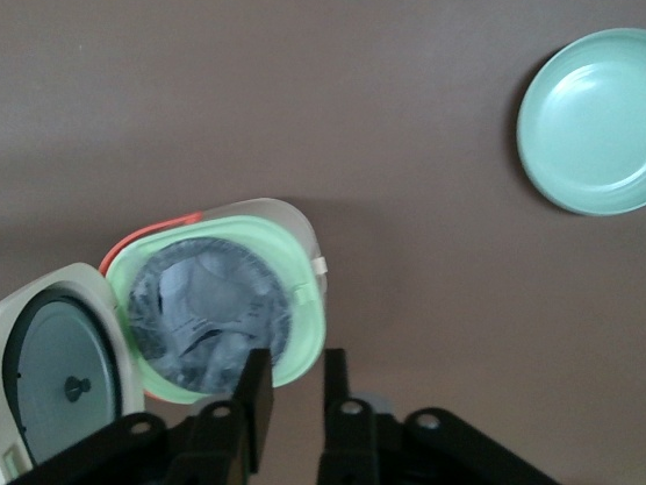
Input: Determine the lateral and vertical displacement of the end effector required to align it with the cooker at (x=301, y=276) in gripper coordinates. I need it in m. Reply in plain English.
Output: The alignment correction needed for the cooker at (x=301, y=276) in the gripper's frame is 0.015 m left and 0.034 m down.
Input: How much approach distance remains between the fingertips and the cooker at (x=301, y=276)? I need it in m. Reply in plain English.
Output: To be level with the cooker at (x=301, y=276), the gripper must still advance 0.221 m.
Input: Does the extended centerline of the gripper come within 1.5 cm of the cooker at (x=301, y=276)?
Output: No.
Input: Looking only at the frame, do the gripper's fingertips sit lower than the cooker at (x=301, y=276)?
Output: Yes.
